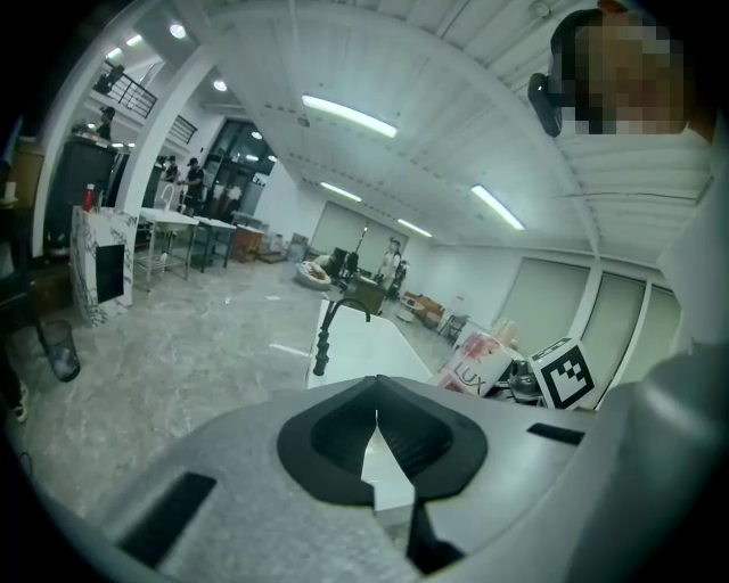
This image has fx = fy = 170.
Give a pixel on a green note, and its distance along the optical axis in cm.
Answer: no green note in view
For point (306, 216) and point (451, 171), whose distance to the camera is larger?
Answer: point (306, 216)
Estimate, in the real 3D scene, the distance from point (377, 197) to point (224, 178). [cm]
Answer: 608
